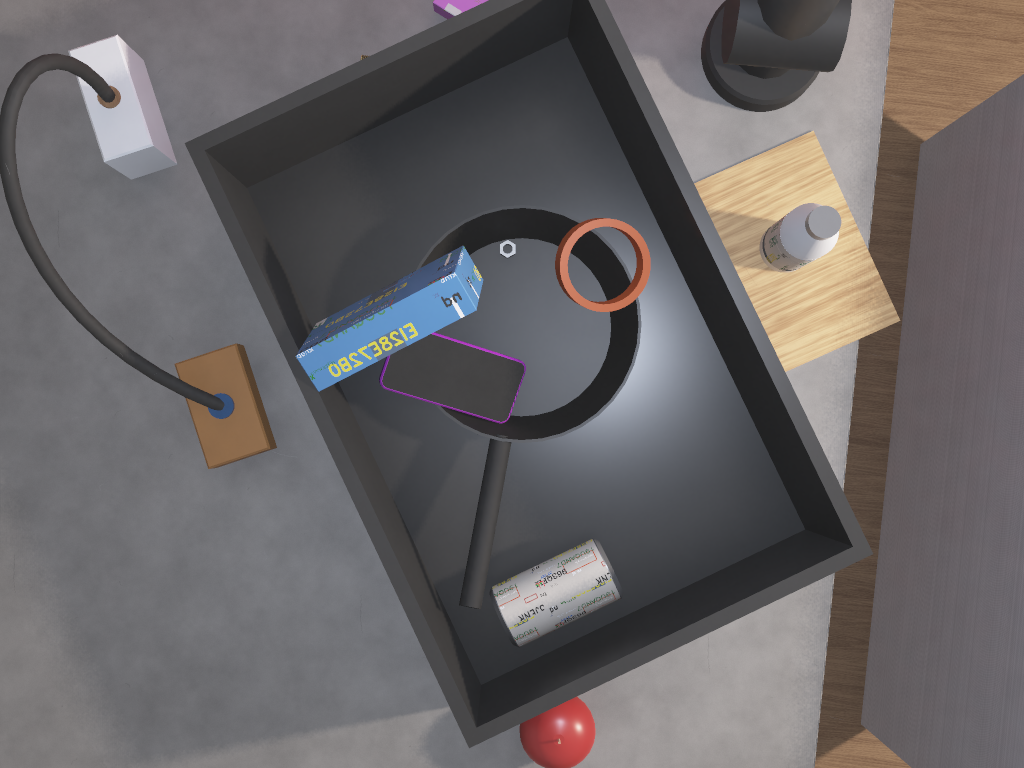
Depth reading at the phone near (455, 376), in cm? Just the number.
114.8
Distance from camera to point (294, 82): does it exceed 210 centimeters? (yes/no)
no
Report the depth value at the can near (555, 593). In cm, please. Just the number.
112.7
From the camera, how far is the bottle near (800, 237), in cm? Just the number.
107.9
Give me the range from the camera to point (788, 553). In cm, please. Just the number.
112.2
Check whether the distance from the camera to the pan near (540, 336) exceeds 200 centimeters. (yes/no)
no
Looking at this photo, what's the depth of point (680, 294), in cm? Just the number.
120.3
